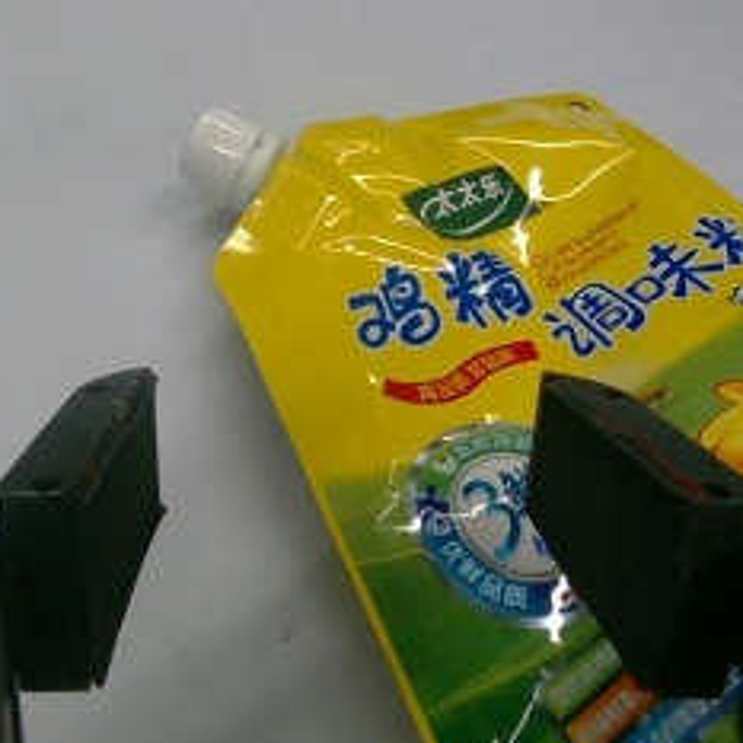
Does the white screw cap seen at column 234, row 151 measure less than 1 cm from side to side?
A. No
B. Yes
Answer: A. No
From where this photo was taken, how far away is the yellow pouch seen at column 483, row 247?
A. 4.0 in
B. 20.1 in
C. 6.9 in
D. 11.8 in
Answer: C. 6.9 in
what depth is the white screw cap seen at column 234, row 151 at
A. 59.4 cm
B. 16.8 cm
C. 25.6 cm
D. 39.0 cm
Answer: B. 16.8 cm
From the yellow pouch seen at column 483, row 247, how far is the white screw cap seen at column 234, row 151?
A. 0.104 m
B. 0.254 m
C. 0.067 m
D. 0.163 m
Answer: C. 0.067 m
